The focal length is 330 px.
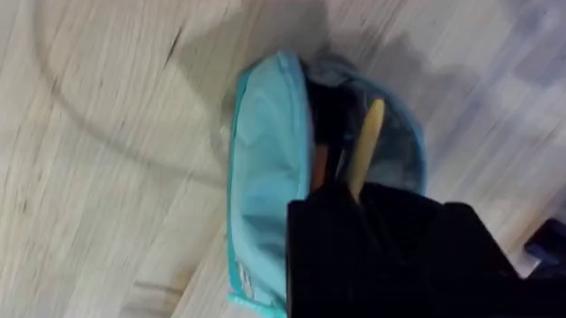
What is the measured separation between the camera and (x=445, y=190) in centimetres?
31.7

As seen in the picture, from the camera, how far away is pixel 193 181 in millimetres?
269

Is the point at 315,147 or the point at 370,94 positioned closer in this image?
the point at 370,94

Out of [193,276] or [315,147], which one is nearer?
[315,147]

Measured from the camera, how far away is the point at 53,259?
0.905ft

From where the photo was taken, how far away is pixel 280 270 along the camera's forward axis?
0.727 ft

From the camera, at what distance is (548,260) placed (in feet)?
1.162

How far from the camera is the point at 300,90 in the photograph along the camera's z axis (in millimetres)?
181

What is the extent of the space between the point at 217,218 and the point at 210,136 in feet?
0.249

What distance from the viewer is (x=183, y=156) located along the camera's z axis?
0.260 m

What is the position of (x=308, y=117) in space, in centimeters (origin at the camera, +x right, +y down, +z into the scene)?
(1.4, -2.3, 17.7)

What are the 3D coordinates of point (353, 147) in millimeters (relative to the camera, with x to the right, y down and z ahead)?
(51, -8, 238)

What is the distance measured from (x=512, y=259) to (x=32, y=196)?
0.475 meters

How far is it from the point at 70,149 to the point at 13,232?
9.0cm

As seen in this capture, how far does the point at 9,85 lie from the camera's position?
22.0cm

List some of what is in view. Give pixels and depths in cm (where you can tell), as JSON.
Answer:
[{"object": "bag", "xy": [264, 177], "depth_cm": 19.8}, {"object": "yellowish-tan pen", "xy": [365, 145]}, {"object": "orange pen", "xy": [320, 166], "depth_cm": 23.7}]

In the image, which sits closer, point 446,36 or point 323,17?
point 323,17

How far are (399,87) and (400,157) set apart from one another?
9.2 centimetres
